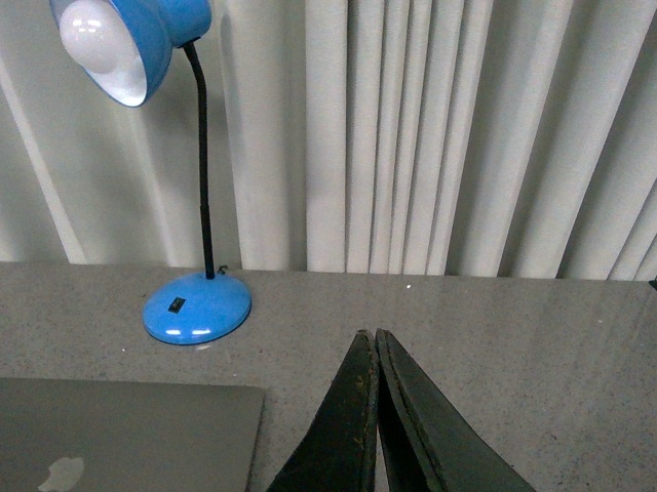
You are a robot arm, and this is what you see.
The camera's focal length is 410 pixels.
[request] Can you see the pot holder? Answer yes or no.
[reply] no
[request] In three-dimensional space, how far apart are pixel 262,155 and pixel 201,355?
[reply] roughly 0.263 m
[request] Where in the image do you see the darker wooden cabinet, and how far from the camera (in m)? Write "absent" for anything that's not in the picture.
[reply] absent
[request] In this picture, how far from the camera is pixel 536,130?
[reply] About 0.503 m.
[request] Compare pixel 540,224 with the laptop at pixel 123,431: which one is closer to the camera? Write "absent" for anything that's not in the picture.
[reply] That would be the laptop at pixel 123,431.
